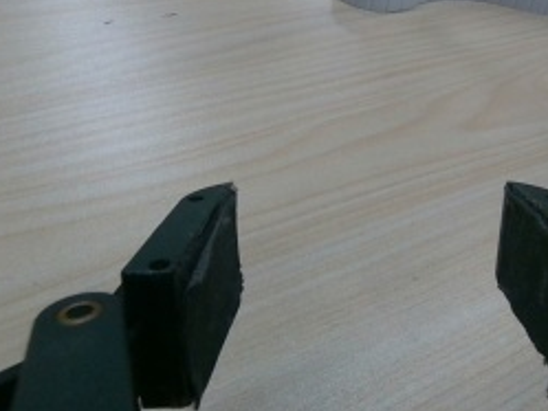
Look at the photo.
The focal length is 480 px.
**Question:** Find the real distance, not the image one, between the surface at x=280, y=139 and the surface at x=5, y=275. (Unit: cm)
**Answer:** 10.4

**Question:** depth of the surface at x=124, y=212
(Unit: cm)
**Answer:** 16.8

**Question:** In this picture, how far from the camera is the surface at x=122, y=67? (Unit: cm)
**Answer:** 23.5

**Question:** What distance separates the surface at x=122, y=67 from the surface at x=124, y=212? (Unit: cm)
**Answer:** 9.8

